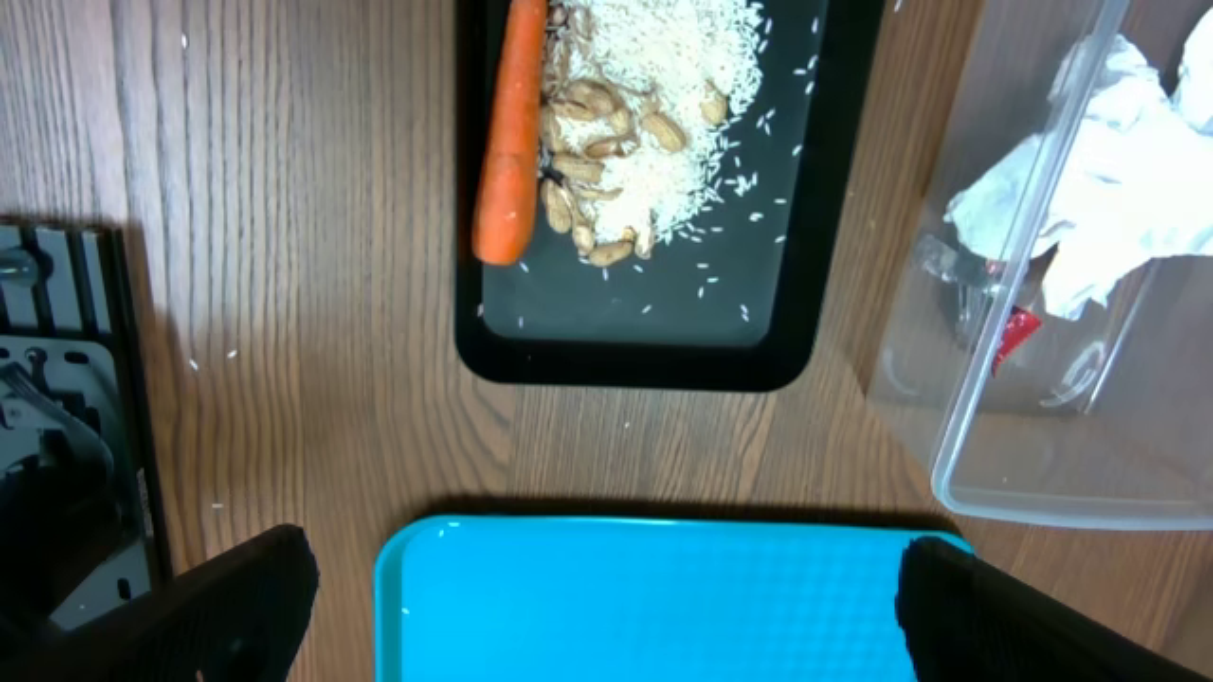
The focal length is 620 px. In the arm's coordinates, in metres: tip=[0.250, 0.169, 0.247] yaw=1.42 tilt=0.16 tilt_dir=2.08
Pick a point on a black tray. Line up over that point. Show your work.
Black tray: at (554, 324)
Going straight down, the gripper lands at: (551, 240)
Error right in the image ≈ 0.000 m
Error up in the image ≈ -0.049 m
Image right, in the arm's axes = (cos(yaw), sin(yaw)) = (cos(1.42), sin(1.42)) = (0.150, 0.989)
Image up, in the arm's axes = (-sin(yaw), cos(yaw)) = (-0.989, 0.150)
Move = error right × image right + error up × image up = 0.000 × (0.150, 0.989) + (-0.049) × (-0.989, 0.150) = (0.048, -0.007) m
Target = tip + move = (0.250, 0.169) + (0.048, -0.007) = (0.298, 0.162) m
Distance to move = √(0.048² + (-0.007)²) = 0.049 m
Lined up before the move (within 0.02 m)? 0.049 ≥ 0.02, so no
